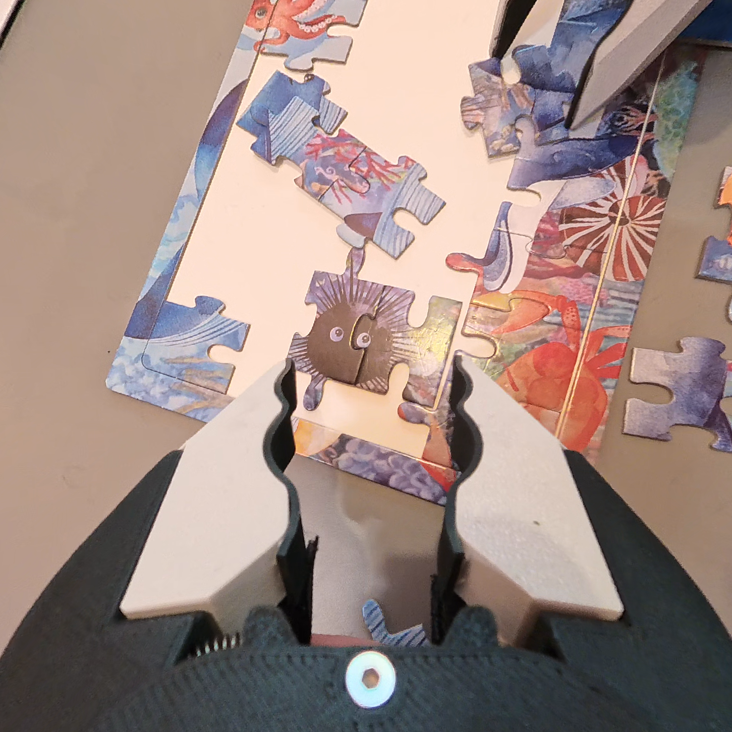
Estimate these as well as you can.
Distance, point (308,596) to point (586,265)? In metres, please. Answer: 0.18
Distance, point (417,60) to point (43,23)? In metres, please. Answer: 0.22
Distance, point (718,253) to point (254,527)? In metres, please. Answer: 0.20
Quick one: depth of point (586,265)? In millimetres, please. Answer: 168
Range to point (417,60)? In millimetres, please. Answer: 206
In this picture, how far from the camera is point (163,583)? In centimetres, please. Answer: 6
